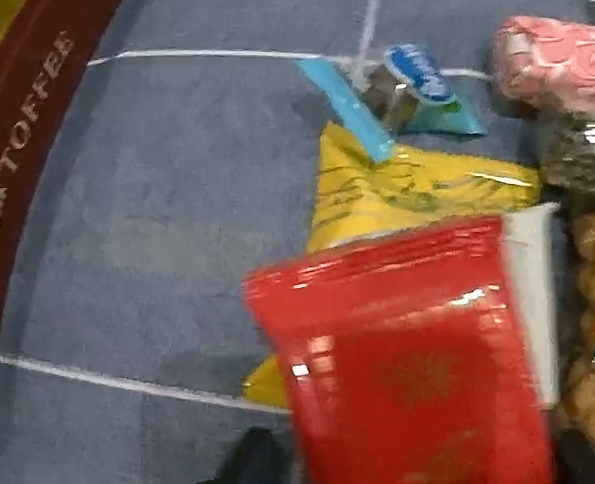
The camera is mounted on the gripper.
Q: dist the surface at x=54, y=124 to the surface at x=224, y=142? Tell me briefly.
A: Around 7.5 centimeters, point to point.
Q: dist the surface at x=427, y=344 to the surface at x=400, y=62? Tell me briefly.
A: Around 9.3 centimeters, point to point.
Q: dist the surface at x=590, y=255 to the surface at x=563, y=184? Tell me briefly.
A: Around 2.4 centimeters, point to point.
Q: What's the distance from my viewpoint to the surface at x=204, y=94? Tell me briefly.
A: I'd say 18.1 centimeters.
Q: distance camera the surface at x=563, y=184
Tell me briefly.
A: It's about 13.2 centimeters away.
Q: How far off is the surface at x=54, y=124 from whoever took this picture? Tell me briefly.
A: That's 18.2 centimeters.
